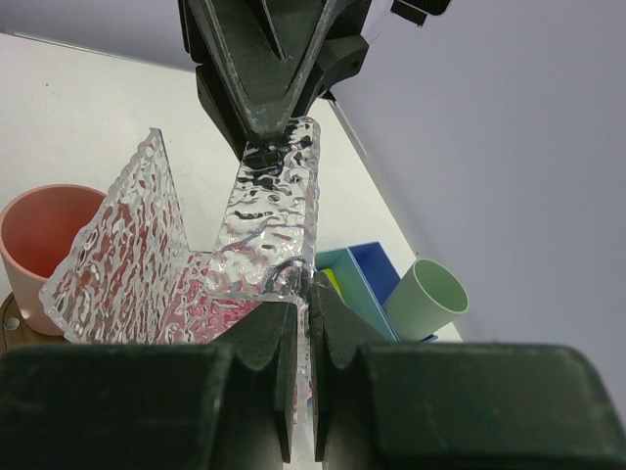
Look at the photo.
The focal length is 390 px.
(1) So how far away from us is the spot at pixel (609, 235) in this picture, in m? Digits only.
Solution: 0.540
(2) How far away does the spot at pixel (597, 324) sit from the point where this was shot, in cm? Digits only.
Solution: 56.0
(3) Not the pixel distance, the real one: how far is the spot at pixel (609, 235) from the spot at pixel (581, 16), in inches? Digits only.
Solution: 12.5
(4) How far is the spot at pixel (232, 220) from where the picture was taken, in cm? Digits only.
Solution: 12.9
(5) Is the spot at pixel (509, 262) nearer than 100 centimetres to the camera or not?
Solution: Yes
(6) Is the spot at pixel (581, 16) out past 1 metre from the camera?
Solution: No
